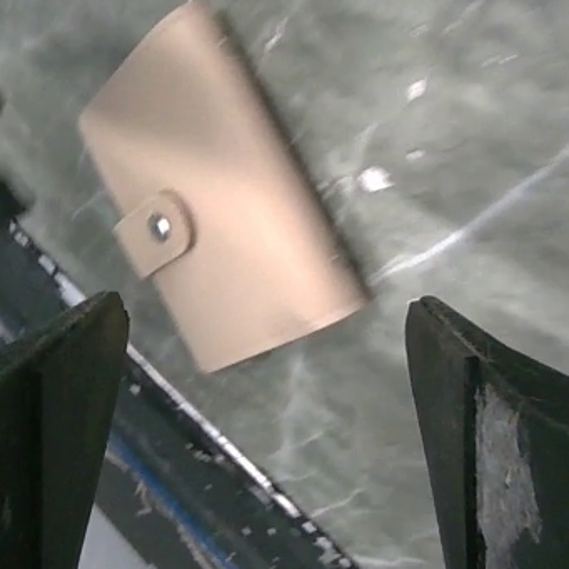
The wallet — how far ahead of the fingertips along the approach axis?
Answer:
approx. 49 millimeters
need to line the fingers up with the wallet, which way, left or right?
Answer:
left
